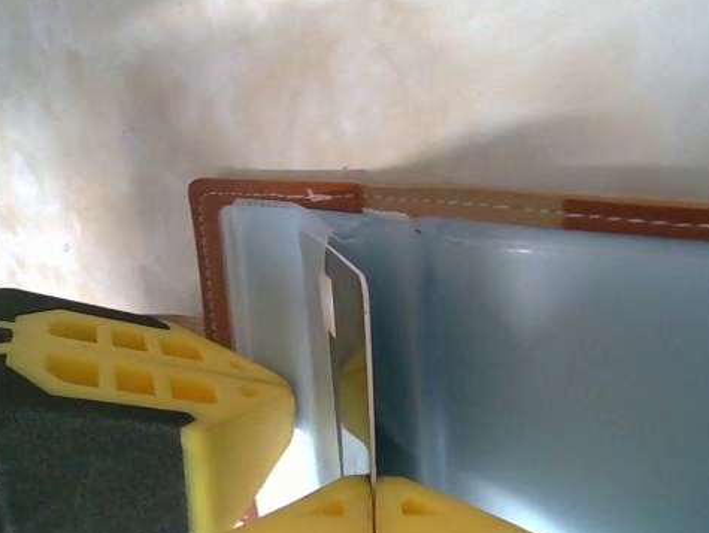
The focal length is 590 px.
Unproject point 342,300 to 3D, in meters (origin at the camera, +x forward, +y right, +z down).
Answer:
(0.111, -0.002, 0.007)

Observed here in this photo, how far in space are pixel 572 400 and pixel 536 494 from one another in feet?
0.067

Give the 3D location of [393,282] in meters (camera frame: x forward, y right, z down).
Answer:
(0.110, 0.007, 0.003)

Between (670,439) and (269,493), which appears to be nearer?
(670,439)

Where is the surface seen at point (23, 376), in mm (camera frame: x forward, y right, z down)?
(105, -59, 20)

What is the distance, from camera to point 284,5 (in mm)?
125

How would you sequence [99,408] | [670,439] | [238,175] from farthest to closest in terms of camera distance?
1. [238,175]
2. [99,408]
3. [670,439]

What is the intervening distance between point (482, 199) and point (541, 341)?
0.027m

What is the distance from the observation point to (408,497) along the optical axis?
3.19 inches

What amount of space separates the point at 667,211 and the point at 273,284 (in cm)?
8.8

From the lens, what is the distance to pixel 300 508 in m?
0.078

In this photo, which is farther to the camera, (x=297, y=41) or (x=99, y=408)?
(x=297, y=41)

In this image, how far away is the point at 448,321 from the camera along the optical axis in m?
0.105

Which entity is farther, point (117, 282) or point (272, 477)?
point (117, 282)

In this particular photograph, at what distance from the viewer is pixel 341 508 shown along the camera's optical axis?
0.259 feet

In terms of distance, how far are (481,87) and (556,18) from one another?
16 mm

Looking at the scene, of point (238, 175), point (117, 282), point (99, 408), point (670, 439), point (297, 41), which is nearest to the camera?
point (670, 439)

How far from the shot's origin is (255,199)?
14.3 cm

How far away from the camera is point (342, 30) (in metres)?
0.116

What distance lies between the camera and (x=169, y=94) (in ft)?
0.525

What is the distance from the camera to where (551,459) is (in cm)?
9.6

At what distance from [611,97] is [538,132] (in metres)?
0.012
